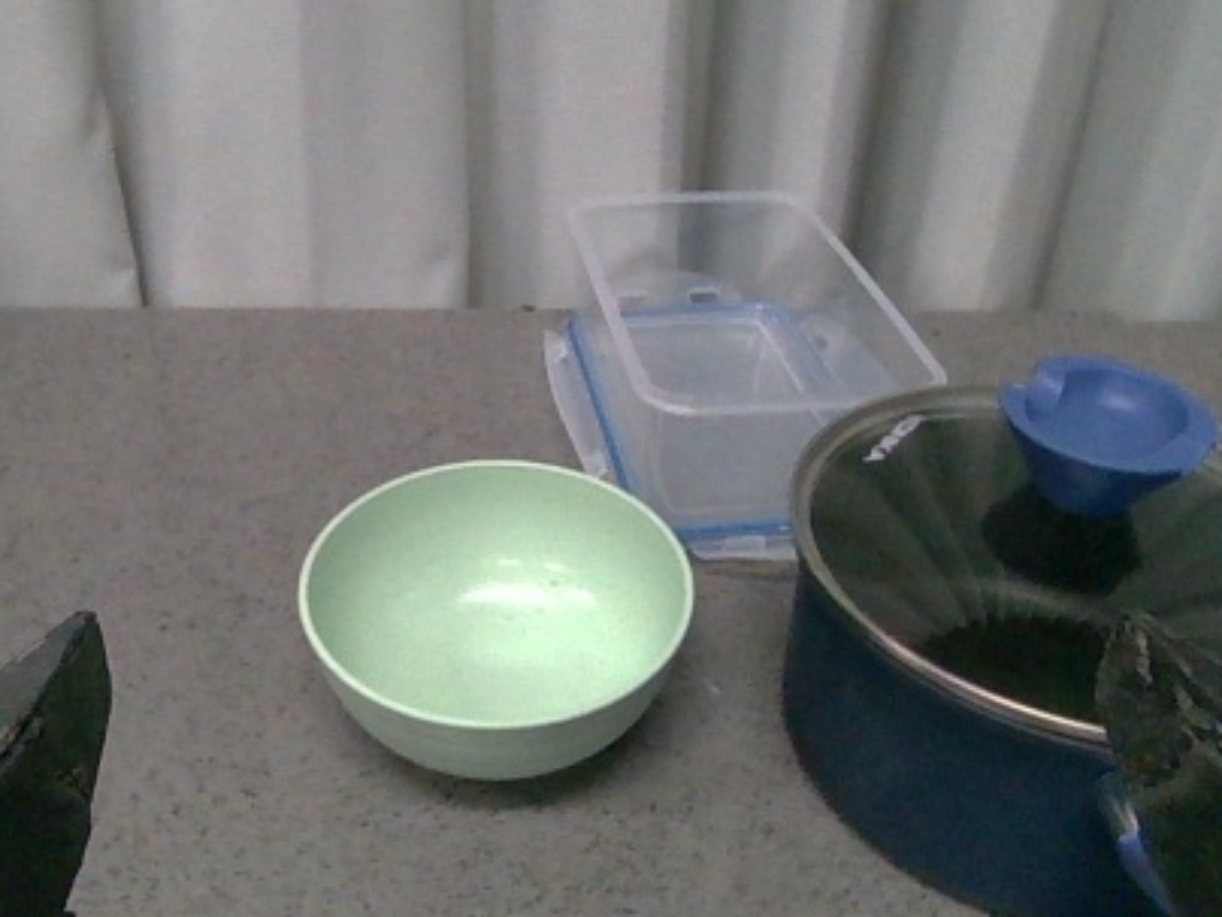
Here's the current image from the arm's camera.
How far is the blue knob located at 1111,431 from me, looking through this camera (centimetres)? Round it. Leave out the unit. 33
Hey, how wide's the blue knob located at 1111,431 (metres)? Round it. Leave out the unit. 0.05
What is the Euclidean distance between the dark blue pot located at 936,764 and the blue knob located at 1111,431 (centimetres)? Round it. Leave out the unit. 10
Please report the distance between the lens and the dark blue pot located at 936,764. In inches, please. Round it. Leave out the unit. 13
